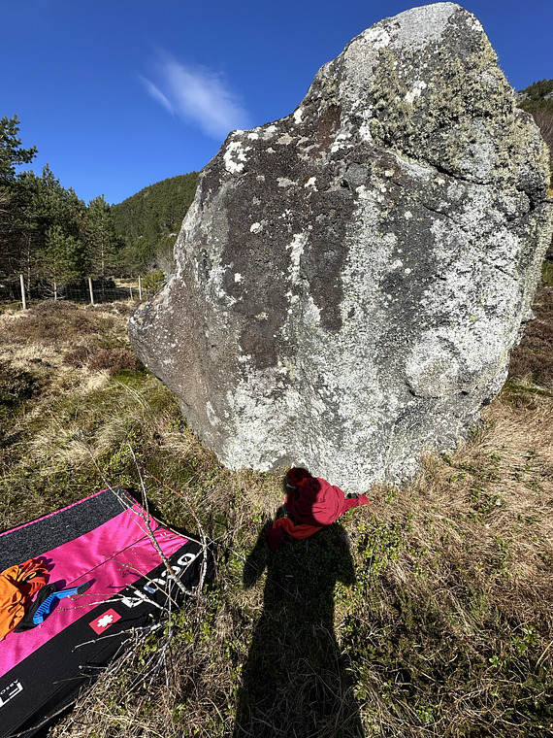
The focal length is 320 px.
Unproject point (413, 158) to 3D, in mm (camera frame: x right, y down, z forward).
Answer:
(1127, -1724, 2641)

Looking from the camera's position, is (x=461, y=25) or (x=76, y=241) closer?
(x=461, y=25)

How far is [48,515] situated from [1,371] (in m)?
4.51

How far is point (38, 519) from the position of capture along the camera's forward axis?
127 inches

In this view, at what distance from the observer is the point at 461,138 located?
8.36ft

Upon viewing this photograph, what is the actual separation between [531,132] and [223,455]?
4137mm

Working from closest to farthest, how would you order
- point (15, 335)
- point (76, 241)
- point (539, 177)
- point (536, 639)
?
point (536, 639)
point (539, 177)
point (15, 335)
point (76, 241)

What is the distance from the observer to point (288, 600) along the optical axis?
100.0 inches

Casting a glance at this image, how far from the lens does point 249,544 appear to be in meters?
2.96

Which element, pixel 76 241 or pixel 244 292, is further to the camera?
pixel 76 241

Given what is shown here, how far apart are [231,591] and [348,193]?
10.8ft

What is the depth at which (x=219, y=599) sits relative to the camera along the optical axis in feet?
8.20

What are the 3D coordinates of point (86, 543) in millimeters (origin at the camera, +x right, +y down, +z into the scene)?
(-1783, 1637, 3025)

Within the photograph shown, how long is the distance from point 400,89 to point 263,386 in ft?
8.98

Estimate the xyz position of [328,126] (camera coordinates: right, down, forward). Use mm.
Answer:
(443, -2067, 2748)

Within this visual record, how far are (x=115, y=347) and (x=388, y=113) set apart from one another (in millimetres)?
8445

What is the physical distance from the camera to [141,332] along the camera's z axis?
387cm

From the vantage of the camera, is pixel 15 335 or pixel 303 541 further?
pixel 15 335

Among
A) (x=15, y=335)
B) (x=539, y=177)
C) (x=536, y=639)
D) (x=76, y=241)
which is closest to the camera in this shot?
(x=536, y=639)

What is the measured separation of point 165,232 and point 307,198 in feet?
191

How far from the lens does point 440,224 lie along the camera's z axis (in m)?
2.67

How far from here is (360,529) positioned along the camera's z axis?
2.95 meters

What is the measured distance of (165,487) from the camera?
3619 mm
